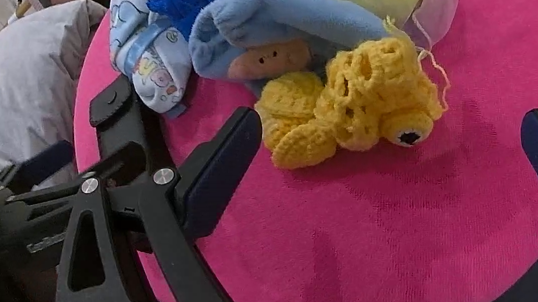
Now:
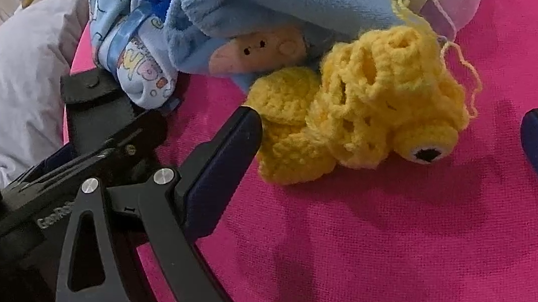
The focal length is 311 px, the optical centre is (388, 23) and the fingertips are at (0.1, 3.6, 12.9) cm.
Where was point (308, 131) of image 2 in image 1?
[315, 120]
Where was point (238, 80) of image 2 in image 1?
[250, 84]
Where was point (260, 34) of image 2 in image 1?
[275, 46]
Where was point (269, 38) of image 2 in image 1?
[281, 49]
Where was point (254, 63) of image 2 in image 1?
[267, 70]
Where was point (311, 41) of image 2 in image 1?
[315, 51]
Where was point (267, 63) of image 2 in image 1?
[278, 69]
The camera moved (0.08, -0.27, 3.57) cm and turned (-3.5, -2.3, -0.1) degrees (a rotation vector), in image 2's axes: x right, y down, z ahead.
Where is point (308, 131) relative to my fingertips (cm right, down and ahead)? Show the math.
Same point in image 1: (315, 120)
Lens distortion: small
Without the rotation = (315, 120) rotated by (3.5, 2.3, 0.1) degrees = (329, 99)
Disparity in y = 99 − 131 = -32 px
Pixels from centre = 99 − 23 = 76 px
Depth = (focal length × move down − pixels from centre × move ahead) / disparity = (311 × (-0.27) − 76 × 3.57) / (-32) = (-83.97 − 271.32) / (-32) = -355.29 / (-32) = 11.1 cm
Right of the camera ≈ -3.1 cm
Down from the camera ≈ 4.1 cm
Offset = (right, down, depth) − fingertips = (-3.1, 4.1, 11.1) − (0.1, 3.6, 12.9) = (-3.2, 0.5, -1.8) cm
If I closed now, would that point be between the fingertips? maybe
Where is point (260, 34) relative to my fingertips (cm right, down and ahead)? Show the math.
Same point in image 1: (275, 46)
Lens distortion: small
Without the rotation = (275, 46) rotated by (3.5, 2.3, 0.1) degrees = (289, 27)
Disparity in x = 289 − 260 = 29 px
Pixels from centre = 289 − 388 = -99 px
Depth = (focal length × move right − pixels from centre × move ahead) / disparity = (311 × 0.08 − (-99) × 3.57) / 29 = (24.88 − (-353.43)) / 29 = 378.31 / 29 = 13.0 cm
Right of the camera ≈ -5.7 cm
Down from the camera ≈ 0.5 cm
Offset = (right, down, depth) − fingertips = (-5.7, 0.5, 13.0) − (0.1, 3.6, 12.9) = (-5.8, -3.1, 0.1) cm
If I closed now, would that point be between the fingertips? no
